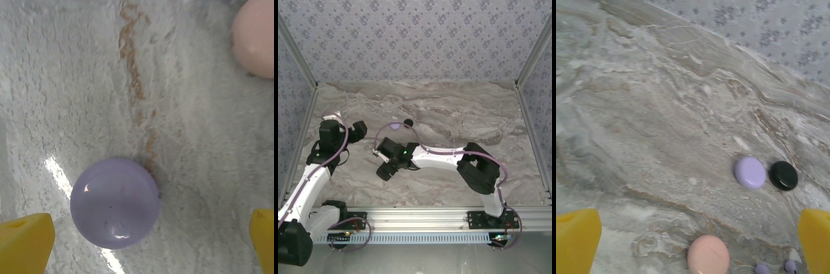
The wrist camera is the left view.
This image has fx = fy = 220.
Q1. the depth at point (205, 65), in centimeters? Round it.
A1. The range from the camera to point (205, 65) is 14 centimeters.

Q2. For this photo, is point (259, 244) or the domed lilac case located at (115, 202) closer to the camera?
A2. When point (259, 244) and the domed lilac case located at (115, 202) are compared by distance to the camera, the closer is point (259, 244).

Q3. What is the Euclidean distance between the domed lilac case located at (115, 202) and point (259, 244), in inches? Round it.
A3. The distance from the domed lilac case located at (115, 202) to point (259, 244) is 3 inches.

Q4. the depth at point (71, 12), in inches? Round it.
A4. Along the camera's viewing axis, point (71, 12) is 6 inches out.

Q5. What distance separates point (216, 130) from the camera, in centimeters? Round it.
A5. The camera is separated from point (216, 130) by 13 centimeters.

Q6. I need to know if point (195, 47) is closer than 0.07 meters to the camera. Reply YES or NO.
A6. NO

